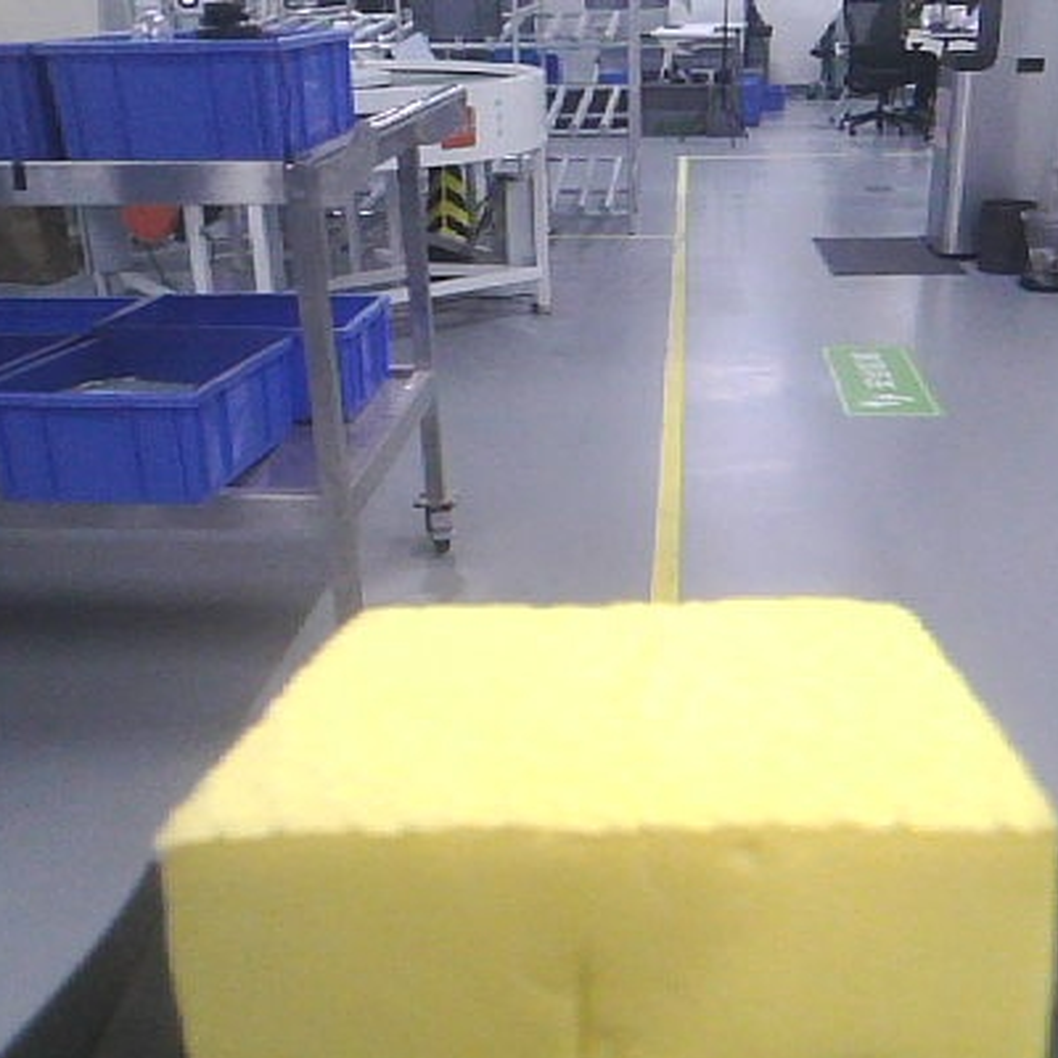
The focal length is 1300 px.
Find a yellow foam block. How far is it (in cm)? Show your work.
Position in the image: (620, 897)
Edges: (167, 933), (1056, 933)
Size in pixels = 1056 − 167 = 889 px
Actual size ≈ 5.4 cm
Depth = focal length × actual size / size in pixels = 1300 × 5.4 / 889 = 7.9 cm
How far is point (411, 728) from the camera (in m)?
0.09
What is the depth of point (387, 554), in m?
2.69
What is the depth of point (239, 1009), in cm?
7.9
